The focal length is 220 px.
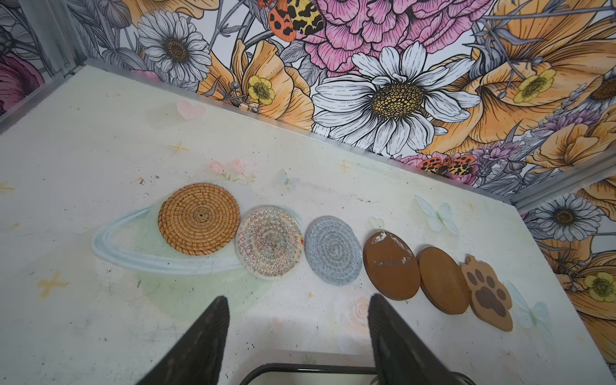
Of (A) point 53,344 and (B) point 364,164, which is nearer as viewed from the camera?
(A) point 53,344

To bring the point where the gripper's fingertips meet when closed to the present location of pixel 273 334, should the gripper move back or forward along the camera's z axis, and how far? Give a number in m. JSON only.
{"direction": "forward", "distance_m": 0.179}

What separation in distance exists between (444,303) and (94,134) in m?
0.625

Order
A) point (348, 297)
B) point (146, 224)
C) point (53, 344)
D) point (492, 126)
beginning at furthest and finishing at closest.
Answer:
point (492, 126) > point (348, 297) > point (146, 224) > point (53, 344)

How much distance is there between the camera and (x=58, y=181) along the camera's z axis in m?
0.283

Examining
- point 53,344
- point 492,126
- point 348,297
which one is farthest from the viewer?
point 492,126

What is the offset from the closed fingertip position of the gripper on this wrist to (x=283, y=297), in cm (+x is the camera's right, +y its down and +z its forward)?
(-2.2, 9.5, 20.6)

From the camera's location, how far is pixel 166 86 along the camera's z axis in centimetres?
45.4

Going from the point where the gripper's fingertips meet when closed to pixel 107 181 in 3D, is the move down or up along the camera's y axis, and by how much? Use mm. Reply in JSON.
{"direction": "up", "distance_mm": 56}

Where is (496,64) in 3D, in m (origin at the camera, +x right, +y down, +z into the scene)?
(0.362, -0.208, 0.397)

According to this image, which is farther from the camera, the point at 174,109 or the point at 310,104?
the point at 310,104

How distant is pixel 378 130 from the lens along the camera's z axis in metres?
0.526

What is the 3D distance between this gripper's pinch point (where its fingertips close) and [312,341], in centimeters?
23.7

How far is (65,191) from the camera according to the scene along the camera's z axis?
0.919 ft

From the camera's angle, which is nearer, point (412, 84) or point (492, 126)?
point (412, 84)

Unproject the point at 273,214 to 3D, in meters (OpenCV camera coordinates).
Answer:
(-0.044, 0.044, 0.356)

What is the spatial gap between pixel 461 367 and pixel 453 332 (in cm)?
4.3

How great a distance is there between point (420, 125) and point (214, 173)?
462mm

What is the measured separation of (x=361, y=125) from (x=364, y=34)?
0.183 m

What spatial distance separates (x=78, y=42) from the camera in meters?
0.409

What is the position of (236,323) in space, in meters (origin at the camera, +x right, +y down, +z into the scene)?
(-0.078, 0.159, 0.267)

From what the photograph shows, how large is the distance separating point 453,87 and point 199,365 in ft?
1.817

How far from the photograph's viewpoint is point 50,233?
0.829 ft

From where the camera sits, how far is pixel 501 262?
495 millimetres

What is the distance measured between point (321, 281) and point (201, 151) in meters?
0.286

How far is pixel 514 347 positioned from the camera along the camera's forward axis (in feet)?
1.266

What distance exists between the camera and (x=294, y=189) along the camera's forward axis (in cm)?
40.8
